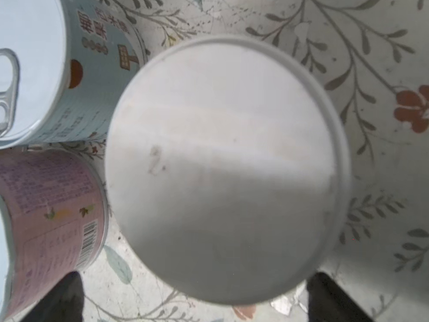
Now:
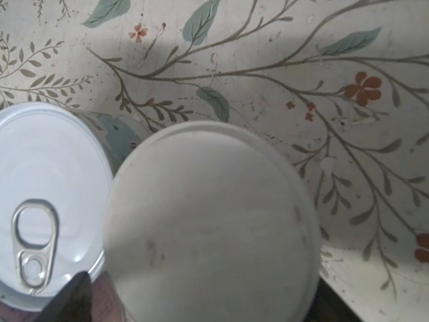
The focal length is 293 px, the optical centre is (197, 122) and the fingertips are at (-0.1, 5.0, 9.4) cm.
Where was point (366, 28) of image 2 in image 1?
out of view
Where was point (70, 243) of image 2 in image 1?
[30, 85]
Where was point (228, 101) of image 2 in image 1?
out of view
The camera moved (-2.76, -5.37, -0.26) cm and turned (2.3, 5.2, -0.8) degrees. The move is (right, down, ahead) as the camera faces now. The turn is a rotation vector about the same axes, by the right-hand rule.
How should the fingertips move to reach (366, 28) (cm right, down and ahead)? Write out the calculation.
In image 1: out of view, so can't triangulate
Depth ≈ 14.4 cm
Right of the camera ≈ 8.4 cm
Down from the camera ≈ -4.3 cm
Offset = (right, down, depth) − fingertips = (8.4, -4.3, 14.4) − (-0.1, 5.0, 9.4) = (8.5, -9.3, 5.0) cm
Between the fingers? no
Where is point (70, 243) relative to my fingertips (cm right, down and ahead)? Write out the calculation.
In image 1: (30, 85)
Lens distortion: small
Corrected for the turn = (30, 85) rotated by (-2.3, -5.2, 0.8) degrees = (-6, 92)
Disparity in y = 92 − 243 = -151 px
Pixels from centre = 92 − 122 = -30 px
Depth = (focal length × move down − pixels from centre × move ahead) / disparity = (293 × (-5.37) − (-30) × (-0.26)) / (-151) = (-1573.41 − 7.8) / (-151) = -1581.21 / (-151) = 10.5 cm
Right of the camera ≈ -4.6 cm
Down from the camera ≈ 4.1 cm
Offset = (right, down, depth) − fingertips = (-4.6, 4.1, 10.5) − (-0.1, 5.0, 9.4) = (-4.5, -0.9, 1.1) cm
Between the fingers? maybe
